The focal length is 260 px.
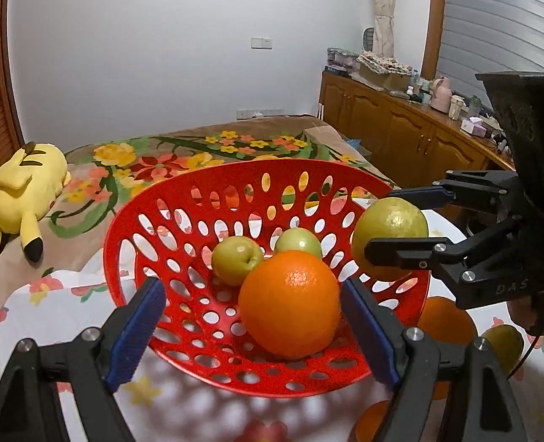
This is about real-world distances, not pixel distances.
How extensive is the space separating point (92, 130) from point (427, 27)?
2637 millimetres

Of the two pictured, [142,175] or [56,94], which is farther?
[56,94]

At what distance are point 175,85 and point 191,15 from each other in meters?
0.547

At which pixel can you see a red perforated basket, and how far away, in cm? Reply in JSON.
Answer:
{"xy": [278, 163], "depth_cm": 27.7}

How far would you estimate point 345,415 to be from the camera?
0.162 m

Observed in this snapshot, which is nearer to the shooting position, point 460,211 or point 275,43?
point 460,211

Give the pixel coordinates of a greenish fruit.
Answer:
[505, 346]

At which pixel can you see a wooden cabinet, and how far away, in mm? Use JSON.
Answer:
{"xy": [383, 129], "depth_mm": 1562}

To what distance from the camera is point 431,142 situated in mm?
1239

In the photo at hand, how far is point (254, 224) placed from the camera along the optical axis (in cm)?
29.6

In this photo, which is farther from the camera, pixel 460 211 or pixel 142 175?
pixel 460 211

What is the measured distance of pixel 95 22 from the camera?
101.5 cm

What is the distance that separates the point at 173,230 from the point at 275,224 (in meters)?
0.112

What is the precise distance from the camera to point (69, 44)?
3.335ft

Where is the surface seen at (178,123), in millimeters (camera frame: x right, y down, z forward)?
(-717, -751, 1804)

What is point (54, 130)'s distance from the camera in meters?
1.342

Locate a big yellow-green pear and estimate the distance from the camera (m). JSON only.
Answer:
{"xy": [389, 234], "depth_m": 0.151}

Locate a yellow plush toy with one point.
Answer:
[29,184]

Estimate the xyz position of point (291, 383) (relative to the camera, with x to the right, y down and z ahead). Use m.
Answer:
(0.013, 0.093, 0.128)

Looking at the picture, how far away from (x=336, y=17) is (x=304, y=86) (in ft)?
2.378

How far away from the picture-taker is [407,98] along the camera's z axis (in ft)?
4.689

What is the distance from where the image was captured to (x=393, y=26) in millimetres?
1479
